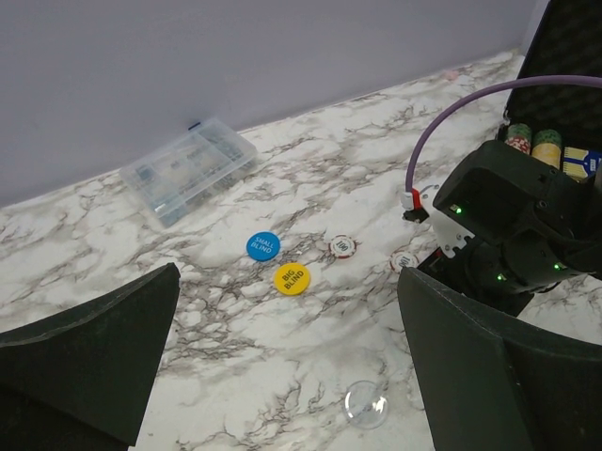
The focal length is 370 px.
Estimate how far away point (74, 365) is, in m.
0.083
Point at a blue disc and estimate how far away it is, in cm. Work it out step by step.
Pixel: (261, 244)
Opposite edges: (246, 246), (279, 246)
Span in pixels = 279 - 246 = 33 px
Real span ≈ 4.9 cm
Distance from the camera = focal length × real span / span in pixels = 370 × 4.9 / 33 = 54.9 cm
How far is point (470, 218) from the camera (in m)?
0.293
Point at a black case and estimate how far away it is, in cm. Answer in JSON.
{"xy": [565, 47], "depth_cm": 51.9}
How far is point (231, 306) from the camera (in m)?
0.495
